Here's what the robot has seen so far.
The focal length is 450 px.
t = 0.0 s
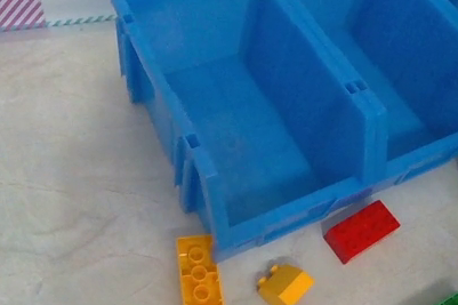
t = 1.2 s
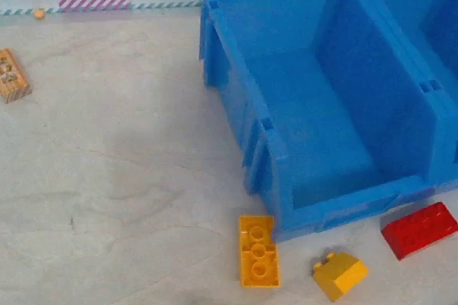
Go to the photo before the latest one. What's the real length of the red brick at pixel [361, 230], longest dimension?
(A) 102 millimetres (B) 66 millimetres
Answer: B
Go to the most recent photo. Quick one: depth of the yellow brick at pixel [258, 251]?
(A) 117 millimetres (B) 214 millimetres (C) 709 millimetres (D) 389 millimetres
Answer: D
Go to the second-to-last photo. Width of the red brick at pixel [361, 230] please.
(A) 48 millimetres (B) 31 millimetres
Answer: B
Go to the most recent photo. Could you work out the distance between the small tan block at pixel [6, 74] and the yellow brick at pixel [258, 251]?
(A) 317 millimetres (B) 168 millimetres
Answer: A
